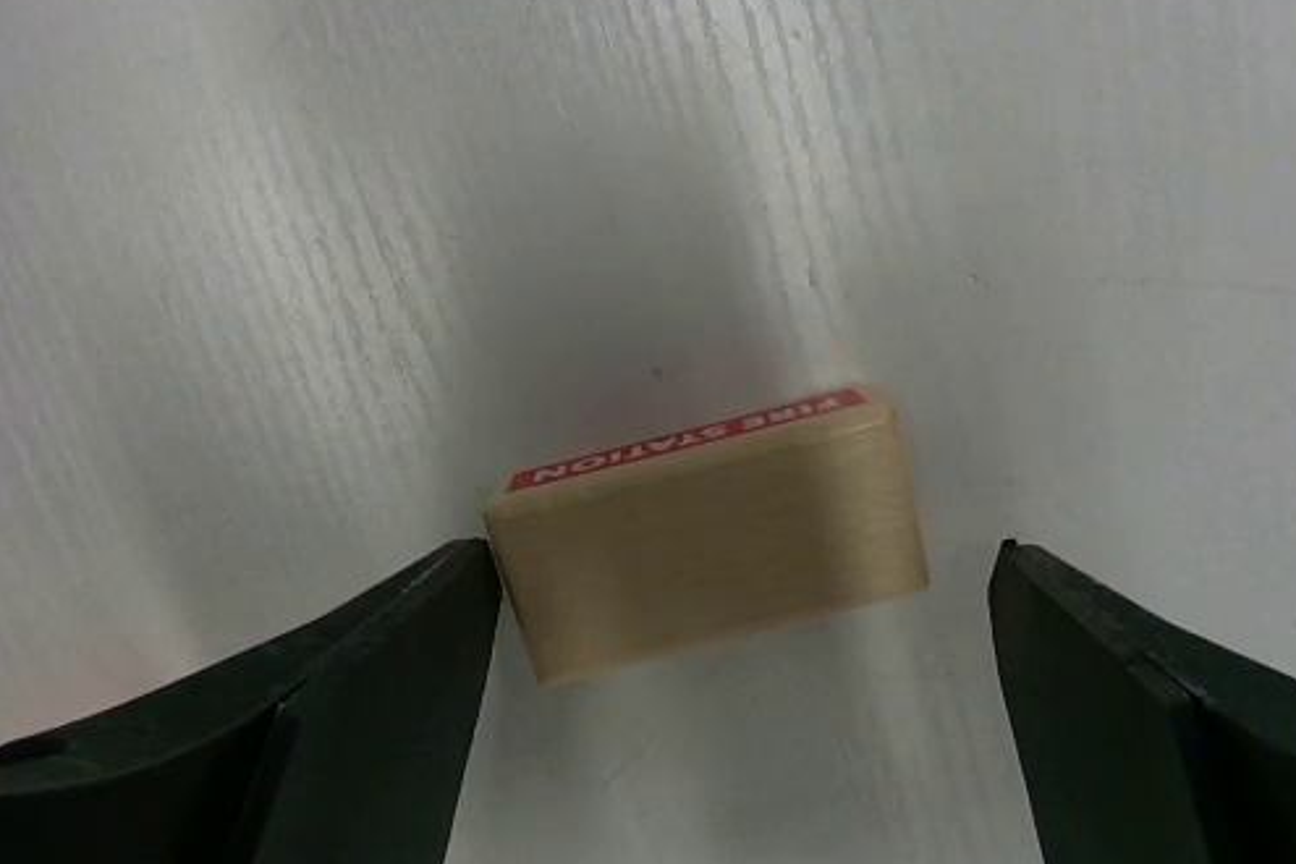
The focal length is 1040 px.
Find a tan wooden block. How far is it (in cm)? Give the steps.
Pixel: (708, 538)
Edge pixels: (506, 586), (912, 482)
Span in the image = √((912 - 506)² + (586 - 482)²) = 419 px
Physical span ≈ 5.8 cm
Distance from the camera = focal length · physical span / span in the image = 1040 · 5.8 / 419 = 14.4 cm
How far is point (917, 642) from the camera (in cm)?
16.5
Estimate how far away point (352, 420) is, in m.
0.149
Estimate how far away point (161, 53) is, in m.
0.136
